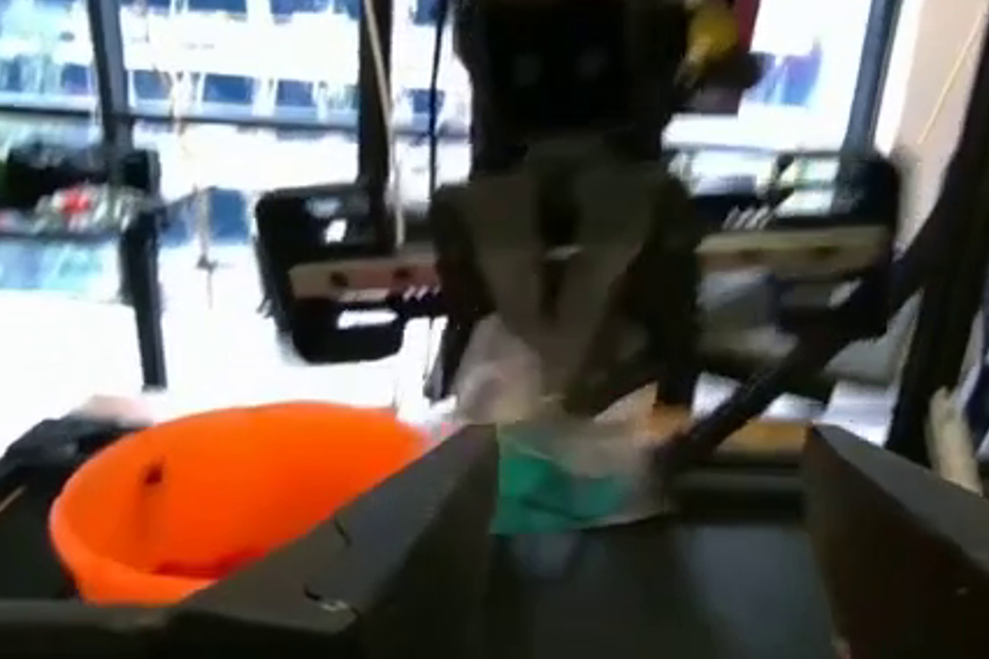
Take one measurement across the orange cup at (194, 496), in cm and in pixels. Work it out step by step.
Real span: about 16.8 cm
Edge pixels: (66, 565), (359, 408)
Apparent span = sqrt((359 - 66)^2 + (565 - 408)^2) = 332 px
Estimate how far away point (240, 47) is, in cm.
308.7
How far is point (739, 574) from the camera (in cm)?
54.2
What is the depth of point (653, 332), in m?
0.19
